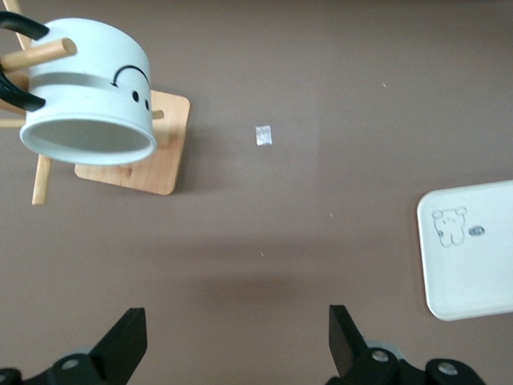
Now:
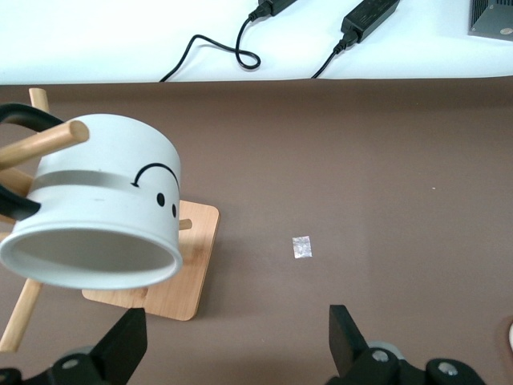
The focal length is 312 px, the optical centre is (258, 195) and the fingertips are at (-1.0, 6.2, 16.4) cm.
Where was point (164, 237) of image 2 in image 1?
[141, 125]
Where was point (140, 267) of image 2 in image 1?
[124, 148]
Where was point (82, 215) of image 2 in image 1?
[78, 108]
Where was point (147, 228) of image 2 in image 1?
[127, 118]
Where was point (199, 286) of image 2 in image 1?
[175, 167]
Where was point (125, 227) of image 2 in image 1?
[111, 118]
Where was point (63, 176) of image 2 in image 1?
[57, 77]
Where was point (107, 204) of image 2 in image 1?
[95, 100]
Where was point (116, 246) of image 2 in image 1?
[104, 132]
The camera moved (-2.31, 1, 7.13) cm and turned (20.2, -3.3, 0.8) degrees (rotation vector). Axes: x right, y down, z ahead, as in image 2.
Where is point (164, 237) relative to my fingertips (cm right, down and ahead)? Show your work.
Match in image 1: (141, 125)
Lens distortion: small
Corrected for the turn = (141, 125) rotated by (-20.2, 3.3, -0.8) degrees = (163, 238)
Disparity in x = 163 - 164 = -1 px, too small to triangulate
Depth by eye ≈ 17.6 cm
Right of the camera = (x - centre x) * depth / focal length = (164 - 258) * 17.6 / 312 = -5.3 cm
Down from the camera = (y - centre y) * depth / focal length = (237 - 195) * 17.6 / 312 = 2.4 cm
Offset = (right, down, depth) - fingertips = (-5.3, 2.4, 17.6) - (-1.0, 6.2, 16.4) = (-4.3, -3.8, 1.2) cm
Between the fingers? no
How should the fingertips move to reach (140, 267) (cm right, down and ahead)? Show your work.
Match in image 1: (124, 148)
Lens distortion: small
Corrected for the turn = (124, 148) rotated by (-20.2, 3.3, -0.8) degrees = (144, 261)
Disparity in y = 261 - 267 = -6 px, too small to triangulate
Depth by eye ≈ 22.0 cm
Right of the camera = (x - centre x) * depth / focal length = (140 - 258) * 22.0 / 312 = -8.3 cm
Down from the camera = (y - centre y) * depth / focal length = (267 - 195) * 22.0 / 312 = 5.1 cm
Offset = (right, down, depth) - fingertips = (-8.3, 5.1, 22.0) - (-1.0, 6.2, 16.4) = (-7.3, -1.1, 5.6) cm
Between the fingers? no
